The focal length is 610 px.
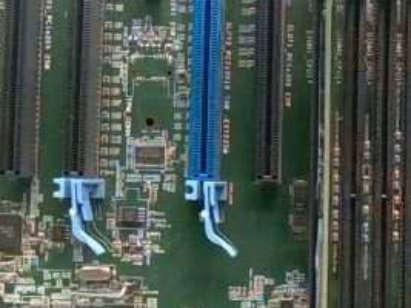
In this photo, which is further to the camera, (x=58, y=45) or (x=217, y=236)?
(x=58, y=45)

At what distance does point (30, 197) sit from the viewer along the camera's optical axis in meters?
0.218

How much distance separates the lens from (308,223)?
20.2 centimetres

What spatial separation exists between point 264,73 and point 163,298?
83 mm

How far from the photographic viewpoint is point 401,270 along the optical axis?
0.195 meters

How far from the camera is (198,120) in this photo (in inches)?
7.97

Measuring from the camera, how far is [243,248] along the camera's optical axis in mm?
206

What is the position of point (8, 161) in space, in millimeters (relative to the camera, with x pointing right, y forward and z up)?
(-62, 210, -2)

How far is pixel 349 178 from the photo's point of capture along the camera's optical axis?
20.0 centimetres

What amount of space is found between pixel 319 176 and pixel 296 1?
6.2 centimetres

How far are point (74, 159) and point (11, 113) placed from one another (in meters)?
0.026

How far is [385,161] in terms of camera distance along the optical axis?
0.652 ft

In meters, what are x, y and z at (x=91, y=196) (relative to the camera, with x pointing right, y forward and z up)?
(-0.037, 0.211, -0.014)

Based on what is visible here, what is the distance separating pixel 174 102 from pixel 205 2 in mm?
35

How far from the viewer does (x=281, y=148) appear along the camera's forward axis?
20.3 cm

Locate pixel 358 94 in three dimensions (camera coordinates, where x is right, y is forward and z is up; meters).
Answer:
(0.052, 0.202, 0.020)

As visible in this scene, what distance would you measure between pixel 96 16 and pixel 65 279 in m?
0.089

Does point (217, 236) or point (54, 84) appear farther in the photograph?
point (54, 84)

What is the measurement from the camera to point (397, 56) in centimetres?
20.1

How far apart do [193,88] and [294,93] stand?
0.113 feet
